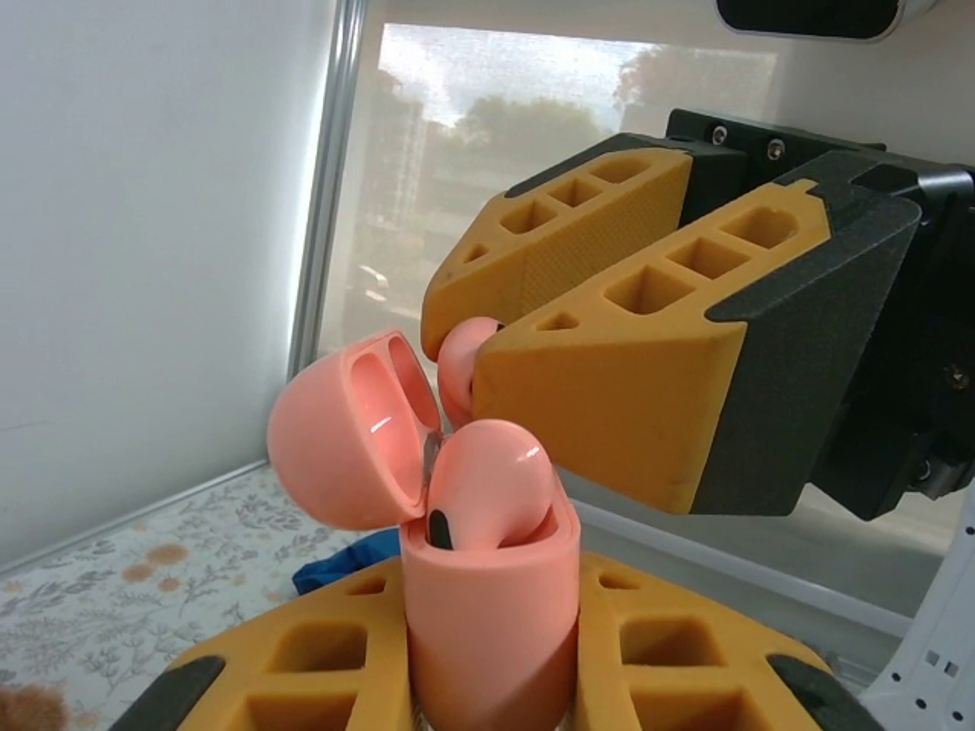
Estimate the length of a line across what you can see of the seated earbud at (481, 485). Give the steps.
Real span ≈ 1.5 cm
Edge pixels: (430, 485), (555, 485)
Span in the image = 555 - 430 = 125 px
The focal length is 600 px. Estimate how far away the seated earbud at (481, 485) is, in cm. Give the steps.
Distance = focal length × real span / span in the image = 600 × 1.5 / 125 = 7.2 cm
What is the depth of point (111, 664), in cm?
51.0
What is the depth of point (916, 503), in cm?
71.1
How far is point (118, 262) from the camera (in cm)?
64.9
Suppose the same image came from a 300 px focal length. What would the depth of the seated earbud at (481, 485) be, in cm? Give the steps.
Distance = focal length × real span / span in the image = 300 × 1.5 / 125 = 3.6 cm
